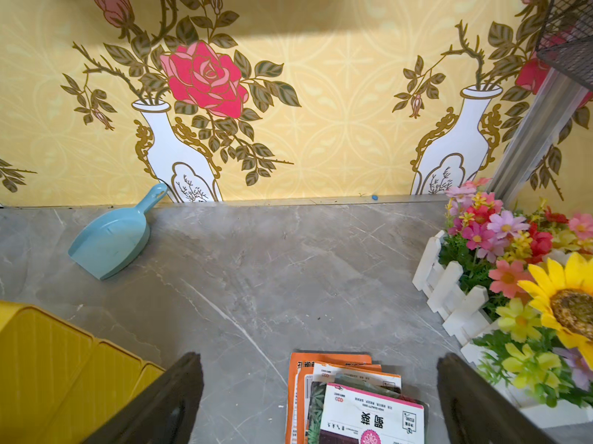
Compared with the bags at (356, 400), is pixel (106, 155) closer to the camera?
No
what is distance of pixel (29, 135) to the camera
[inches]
20.4 in
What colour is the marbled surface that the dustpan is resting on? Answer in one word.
Grey
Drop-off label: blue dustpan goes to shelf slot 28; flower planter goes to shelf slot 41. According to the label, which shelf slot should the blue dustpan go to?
The blue dustpan should go to shelf slot 28.
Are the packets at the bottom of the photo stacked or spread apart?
Stacked, overlapping each other
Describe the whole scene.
A grey marbled surface sits against a yellow wall decorated with pink roses and white vases. A light blue dustpan and a yellow ridged object are on the left, and colourful artificial-looking flowers with a small white picket fence are on the right. A few printed packets lie at the bottom, between the dark gripper fingers.
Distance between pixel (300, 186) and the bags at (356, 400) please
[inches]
14.2 in
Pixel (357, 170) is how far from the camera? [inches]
18.9 in
